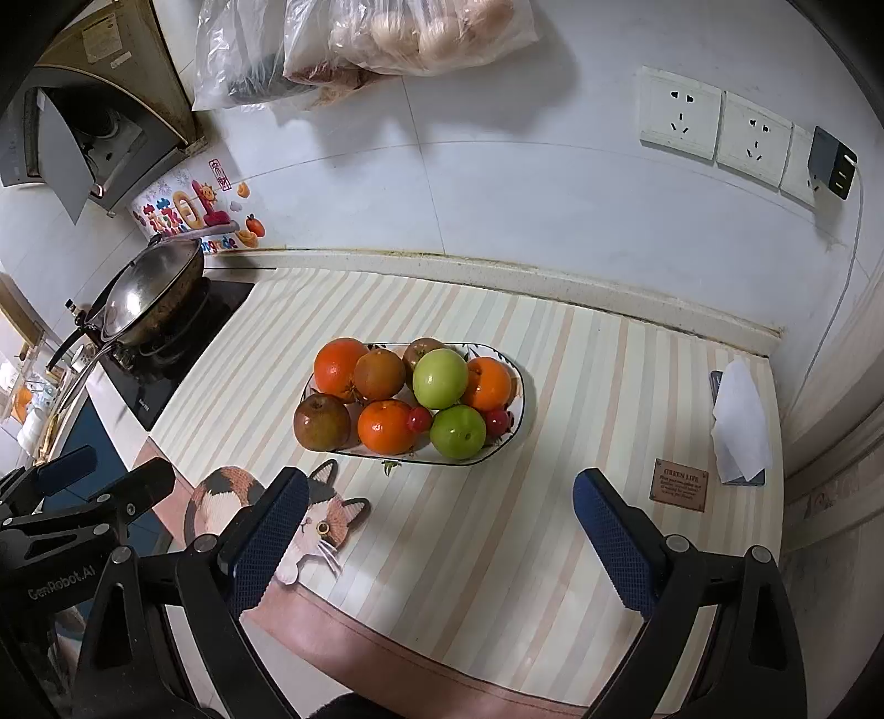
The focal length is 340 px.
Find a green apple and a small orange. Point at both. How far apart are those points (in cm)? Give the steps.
Green apple: at (440, 378), depth ≈ 31.4 cm
Small orange: at (489, 385), depth ≈ 34.4 cm
Offset across the image ≈ 5.1 cm
Depth offset = 34.4 − 31.4 = 3.0 cm
Distance = √(offset across the image² + depth offset²) = √(5.1² + 3.0²) = 5.9 cm
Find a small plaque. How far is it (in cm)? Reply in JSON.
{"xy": [679, 485], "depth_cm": 28.8}
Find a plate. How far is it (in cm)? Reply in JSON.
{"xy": [425, 453], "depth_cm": 35.5}
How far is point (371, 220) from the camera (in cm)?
50.3
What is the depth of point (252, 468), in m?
0.399
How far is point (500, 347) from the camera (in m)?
0.440
